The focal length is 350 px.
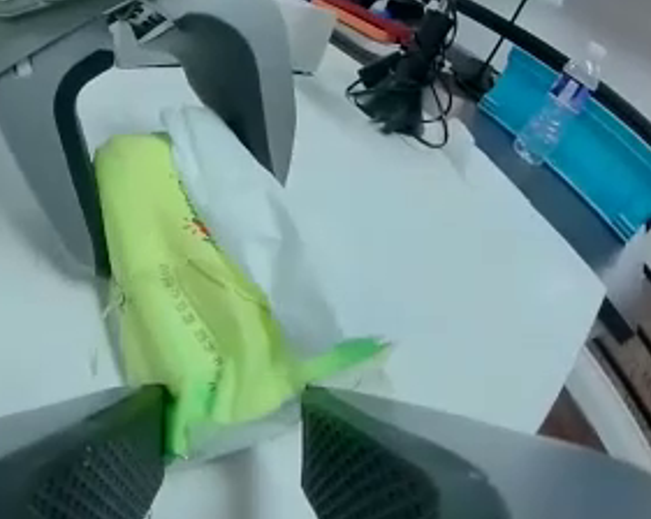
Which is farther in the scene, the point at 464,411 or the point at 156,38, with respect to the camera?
the point at 464,411

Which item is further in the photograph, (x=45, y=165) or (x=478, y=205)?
(x=478, y=205)

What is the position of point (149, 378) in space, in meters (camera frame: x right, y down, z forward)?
(-0.057, 0.042, 0.105)

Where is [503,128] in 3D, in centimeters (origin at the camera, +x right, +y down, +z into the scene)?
(37.4, -25.4, 68.8)

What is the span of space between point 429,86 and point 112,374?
0.430 m

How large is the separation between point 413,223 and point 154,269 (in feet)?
0.747

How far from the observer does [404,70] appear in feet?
1.256

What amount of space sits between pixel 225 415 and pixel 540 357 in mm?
255

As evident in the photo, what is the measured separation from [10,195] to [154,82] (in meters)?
0.183

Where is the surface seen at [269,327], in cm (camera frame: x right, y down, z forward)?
(-1.7, 2.2, 11.2)

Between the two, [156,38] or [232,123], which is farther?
[232,123]

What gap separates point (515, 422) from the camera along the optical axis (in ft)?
0.701

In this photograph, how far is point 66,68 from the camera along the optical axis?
8.4 centimetres

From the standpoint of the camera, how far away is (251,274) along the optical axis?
11.7cm

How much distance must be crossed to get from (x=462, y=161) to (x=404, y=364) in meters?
0.281

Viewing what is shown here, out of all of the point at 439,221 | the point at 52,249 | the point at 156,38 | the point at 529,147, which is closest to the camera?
the point at 156,38

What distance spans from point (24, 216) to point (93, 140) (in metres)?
0.082

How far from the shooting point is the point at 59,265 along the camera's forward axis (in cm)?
14.4

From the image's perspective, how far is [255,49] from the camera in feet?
0.404

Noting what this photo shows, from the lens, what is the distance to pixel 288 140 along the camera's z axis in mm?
152

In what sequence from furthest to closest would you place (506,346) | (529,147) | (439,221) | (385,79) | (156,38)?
(529,147) > (385,79) > (439,221) > (506,346) > (156,38)

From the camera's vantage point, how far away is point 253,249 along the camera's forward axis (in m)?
0.117

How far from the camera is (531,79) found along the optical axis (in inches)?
24.87
